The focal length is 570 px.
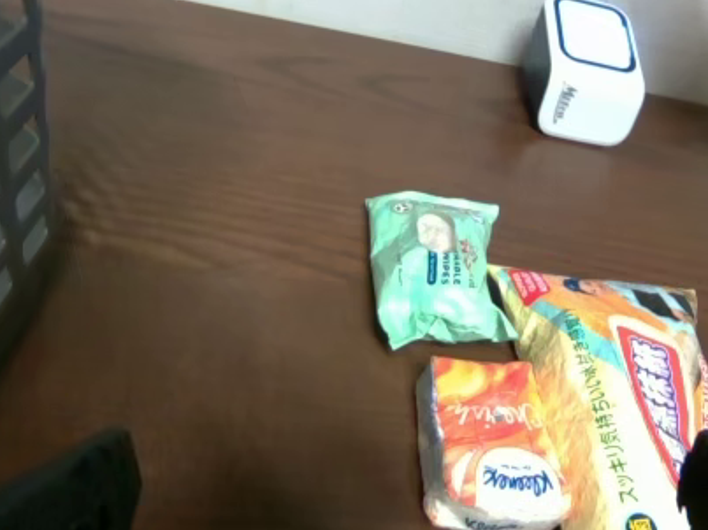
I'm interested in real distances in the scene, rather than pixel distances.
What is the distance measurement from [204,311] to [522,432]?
0.162 metres

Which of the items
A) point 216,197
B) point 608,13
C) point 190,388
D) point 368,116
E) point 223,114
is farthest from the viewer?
point 608,13

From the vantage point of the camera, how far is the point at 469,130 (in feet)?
1.539

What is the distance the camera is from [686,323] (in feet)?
0.881

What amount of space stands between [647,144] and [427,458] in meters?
0.419

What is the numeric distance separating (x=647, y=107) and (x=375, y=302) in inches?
17.35

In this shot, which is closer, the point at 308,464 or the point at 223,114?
the point at 308,464

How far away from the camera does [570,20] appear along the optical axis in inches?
18.82

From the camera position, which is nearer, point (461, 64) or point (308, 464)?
point (308, 464)

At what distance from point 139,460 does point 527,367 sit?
17.2cm

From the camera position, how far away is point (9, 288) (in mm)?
236

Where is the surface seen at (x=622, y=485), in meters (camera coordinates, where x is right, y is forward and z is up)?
(0.102, 0.207, -0.084)

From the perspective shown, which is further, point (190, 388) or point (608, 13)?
point (608, 13)

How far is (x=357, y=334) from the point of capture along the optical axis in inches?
11.73

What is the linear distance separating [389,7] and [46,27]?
0.292m

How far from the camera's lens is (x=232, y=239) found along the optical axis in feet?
1.084

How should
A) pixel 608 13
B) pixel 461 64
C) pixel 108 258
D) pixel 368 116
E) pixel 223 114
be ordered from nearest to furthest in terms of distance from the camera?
pixel 108 258 < pixel 223 114 < pixel 368 116 < pixel 608 13 < pixel 461 64

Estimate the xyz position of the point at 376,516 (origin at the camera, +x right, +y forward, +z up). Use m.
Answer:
(0.010, 0.232, -0.102)

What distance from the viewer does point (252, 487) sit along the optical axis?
0.233m

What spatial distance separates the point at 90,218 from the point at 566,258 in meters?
0.291

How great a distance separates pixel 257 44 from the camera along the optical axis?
0.506 m

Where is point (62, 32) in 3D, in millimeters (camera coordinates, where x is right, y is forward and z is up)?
(-224, 458, 180)

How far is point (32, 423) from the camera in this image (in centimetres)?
23.7
